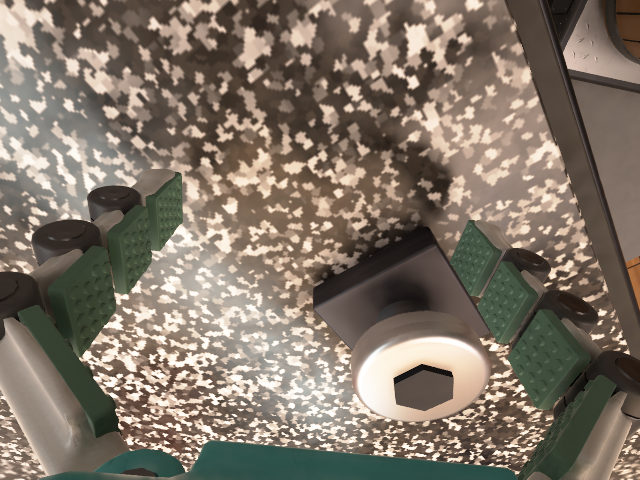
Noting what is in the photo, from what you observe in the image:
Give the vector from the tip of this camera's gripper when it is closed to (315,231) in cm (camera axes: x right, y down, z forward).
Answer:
(-0.5, 0.4, 3.0)

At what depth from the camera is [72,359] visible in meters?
0.064

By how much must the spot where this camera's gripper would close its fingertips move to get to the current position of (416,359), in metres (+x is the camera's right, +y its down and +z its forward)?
(0.037, 0.057, -0.003)

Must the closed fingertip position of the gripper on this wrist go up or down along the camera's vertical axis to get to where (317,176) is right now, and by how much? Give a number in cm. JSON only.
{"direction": "up", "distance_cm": 2.1}

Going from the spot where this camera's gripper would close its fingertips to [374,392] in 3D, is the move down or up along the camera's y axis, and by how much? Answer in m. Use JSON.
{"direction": "down", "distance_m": 0.075}

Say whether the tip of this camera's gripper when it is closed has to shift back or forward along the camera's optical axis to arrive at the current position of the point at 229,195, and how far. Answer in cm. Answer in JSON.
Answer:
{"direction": "forward", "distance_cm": 1.9}

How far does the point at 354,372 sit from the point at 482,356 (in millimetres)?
53

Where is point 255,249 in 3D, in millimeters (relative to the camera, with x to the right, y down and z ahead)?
(-33, 5, 185)

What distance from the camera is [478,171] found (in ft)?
0.535

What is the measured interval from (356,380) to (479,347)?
53 mm

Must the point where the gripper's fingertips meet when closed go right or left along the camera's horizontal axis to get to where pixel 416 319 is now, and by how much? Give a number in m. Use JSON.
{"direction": "right", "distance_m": 0.037}

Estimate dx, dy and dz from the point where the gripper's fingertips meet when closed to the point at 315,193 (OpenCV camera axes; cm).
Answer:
(-0.4, -1.3, 1.9)

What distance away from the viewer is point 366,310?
183mm

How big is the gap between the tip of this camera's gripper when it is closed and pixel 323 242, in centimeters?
3.5

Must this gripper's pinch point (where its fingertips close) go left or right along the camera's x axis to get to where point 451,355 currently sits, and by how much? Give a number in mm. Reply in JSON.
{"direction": "right", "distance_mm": 51}

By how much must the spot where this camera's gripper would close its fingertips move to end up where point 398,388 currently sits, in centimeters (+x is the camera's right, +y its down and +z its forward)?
(3.1, 7.1, 0.1)

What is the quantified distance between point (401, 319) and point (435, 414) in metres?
0.054

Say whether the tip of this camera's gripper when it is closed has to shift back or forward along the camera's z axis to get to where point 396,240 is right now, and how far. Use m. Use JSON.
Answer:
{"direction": "forward", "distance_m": 0.033}

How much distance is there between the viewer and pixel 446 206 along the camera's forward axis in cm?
17.2

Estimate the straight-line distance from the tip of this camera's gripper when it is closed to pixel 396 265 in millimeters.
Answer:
44
